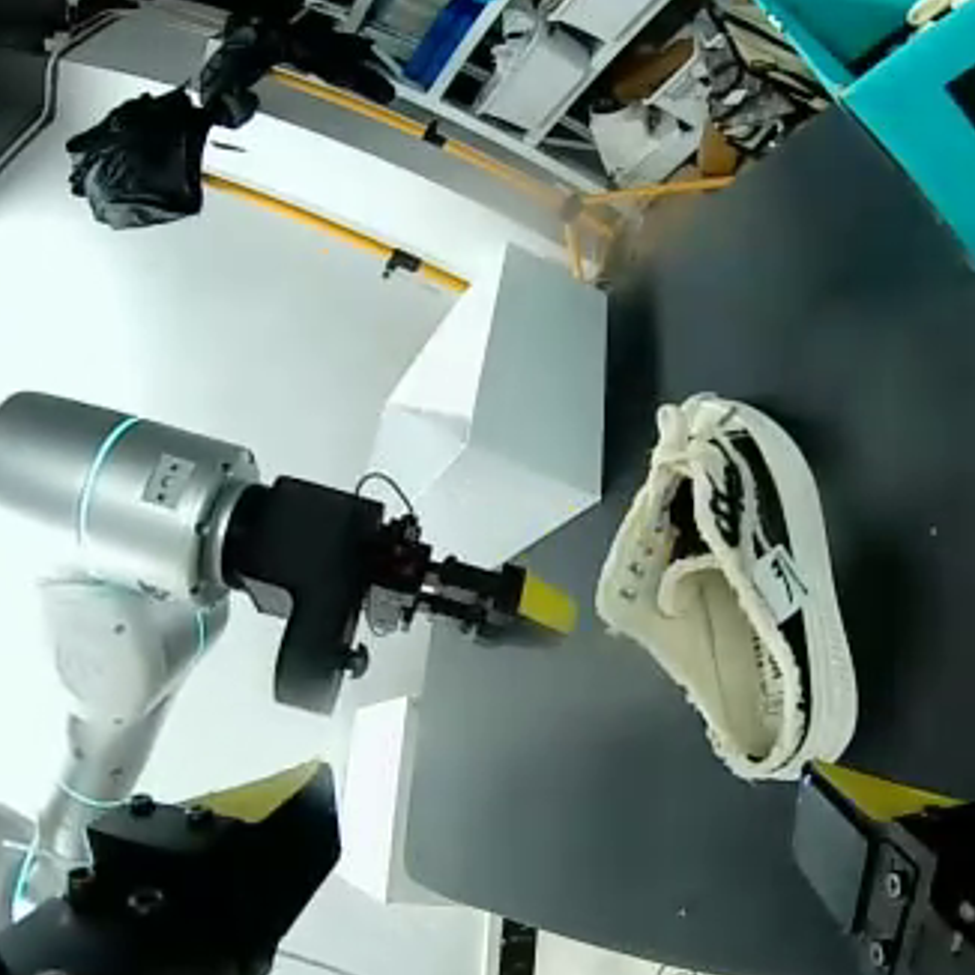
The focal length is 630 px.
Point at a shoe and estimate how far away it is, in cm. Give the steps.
Pixel: (671, 590)
Opposite edges: (601, 616), (830, 570)
Size in the image = sqrt((830 - 601)^2 + (616 - 570)^2) = 234 px
Physical size: about 12.7 cm
Distance from the camera = focal length * physical size / size in the image = 630 * 12.7 / 234 = 34.2 cm
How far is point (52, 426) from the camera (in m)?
0.262
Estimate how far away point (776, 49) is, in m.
1.241
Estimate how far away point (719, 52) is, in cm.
151.3
